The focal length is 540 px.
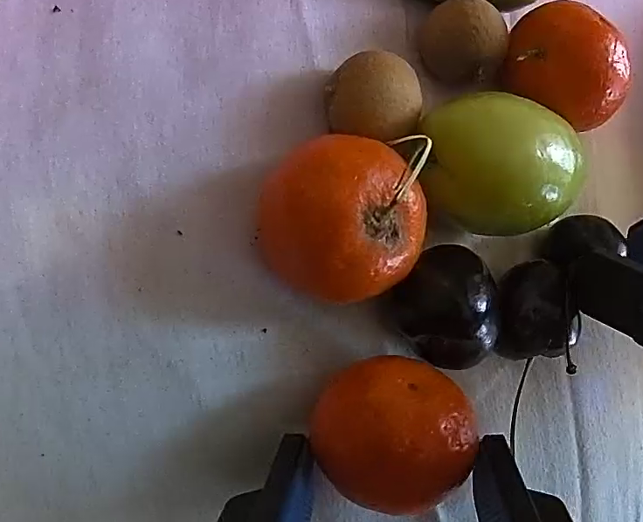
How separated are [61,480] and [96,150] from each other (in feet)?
0.280

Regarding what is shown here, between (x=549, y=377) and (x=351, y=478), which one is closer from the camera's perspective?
(x=351, y=478)

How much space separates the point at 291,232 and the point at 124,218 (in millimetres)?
47

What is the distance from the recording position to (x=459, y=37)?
0.461ft

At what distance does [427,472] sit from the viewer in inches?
4.10

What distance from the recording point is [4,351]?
12.1 centimetres

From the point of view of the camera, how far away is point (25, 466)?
0.388ft

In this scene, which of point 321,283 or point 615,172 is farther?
point 615,172

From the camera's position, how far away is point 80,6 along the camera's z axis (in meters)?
0.133

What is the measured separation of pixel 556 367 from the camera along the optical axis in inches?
5.93

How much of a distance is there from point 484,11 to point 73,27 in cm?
11.8

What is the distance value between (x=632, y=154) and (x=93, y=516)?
211 millimetres

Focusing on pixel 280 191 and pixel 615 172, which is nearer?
pixel 280 191

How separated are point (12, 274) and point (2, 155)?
3.2 centimetres

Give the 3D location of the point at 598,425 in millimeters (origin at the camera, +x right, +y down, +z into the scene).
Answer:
(90, 53, 152)

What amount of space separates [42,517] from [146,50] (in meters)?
0.128

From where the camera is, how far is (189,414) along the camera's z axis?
0.422ft

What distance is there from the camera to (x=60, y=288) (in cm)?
12.6

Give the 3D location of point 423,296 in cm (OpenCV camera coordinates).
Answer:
(2.4, 0.8, 12.7)

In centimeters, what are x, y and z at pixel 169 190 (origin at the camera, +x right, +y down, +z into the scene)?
(-3.9, -1.8, 13.4)

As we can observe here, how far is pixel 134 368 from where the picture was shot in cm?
12.7
